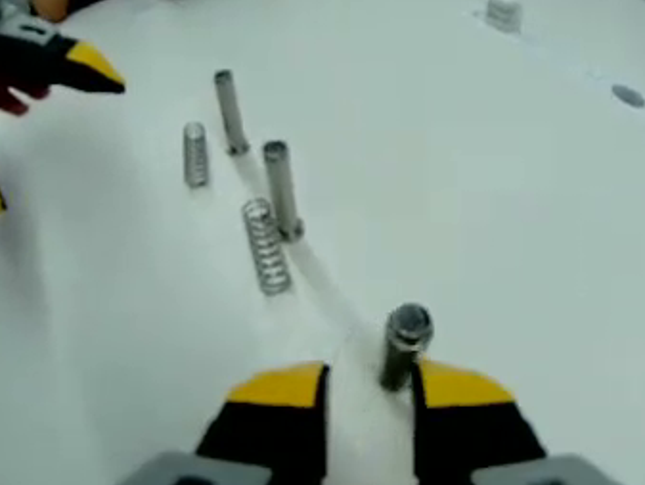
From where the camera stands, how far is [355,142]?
260 mm

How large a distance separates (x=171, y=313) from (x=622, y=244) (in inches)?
10.01

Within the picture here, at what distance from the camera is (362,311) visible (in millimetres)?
186

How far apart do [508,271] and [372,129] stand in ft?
0.447

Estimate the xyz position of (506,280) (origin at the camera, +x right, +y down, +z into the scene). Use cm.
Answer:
(9.2, 2.2, 18.9)

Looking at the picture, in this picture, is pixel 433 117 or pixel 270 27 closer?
pixel 433 117

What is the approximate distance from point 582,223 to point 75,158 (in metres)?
0.360

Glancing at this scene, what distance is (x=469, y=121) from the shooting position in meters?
0.270

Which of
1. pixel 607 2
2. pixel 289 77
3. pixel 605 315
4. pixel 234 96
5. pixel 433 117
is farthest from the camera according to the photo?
pixel 607 2

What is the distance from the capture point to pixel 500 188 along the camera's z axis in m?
0.228

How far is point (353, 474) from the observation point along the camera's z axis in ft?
0.463

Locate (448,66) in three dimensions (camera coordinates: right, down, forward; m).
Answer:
(0.112, -0.156, 0.322)

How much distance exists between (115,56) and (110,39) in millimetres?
71

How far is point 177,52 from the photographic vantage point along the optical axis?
14.38 inches

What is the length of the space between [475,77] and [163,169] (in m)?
0.263

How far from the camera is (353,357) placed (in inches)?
6.79

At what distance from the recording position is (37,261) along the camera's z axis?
20.9cm

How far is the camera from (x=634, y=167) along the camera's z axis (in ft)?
0.758

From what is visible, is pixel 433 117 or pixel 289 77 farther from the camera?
pixel 289 77

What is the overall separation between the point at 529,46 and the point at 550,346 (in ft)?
1.106

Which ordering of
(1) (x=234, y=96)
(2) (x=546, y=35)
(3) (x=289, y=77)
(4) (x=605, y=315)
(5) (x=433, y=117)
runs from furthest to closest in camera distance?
(2) (x=546, y=35) → (3) (x=289, y=77) → (5) (x=433, y=117) → (1) (x=234, y=96) → (4) (x=605, y=315)

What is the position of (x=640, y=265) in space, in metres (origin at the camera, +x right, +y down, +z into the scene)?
(0.183, 0.022, 0.182)

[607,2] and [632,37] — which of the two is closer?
[632,37]
